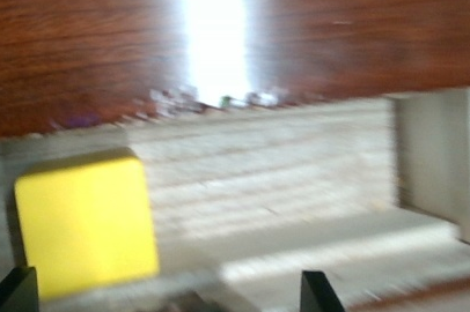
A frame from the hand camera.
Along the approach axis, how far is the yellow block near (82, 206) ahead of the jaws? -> Around 0.032 meters forward.
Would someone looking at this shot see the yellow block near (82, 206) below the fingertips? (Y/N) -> N.
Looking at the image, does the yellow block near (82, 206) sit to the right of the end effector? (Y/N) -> N
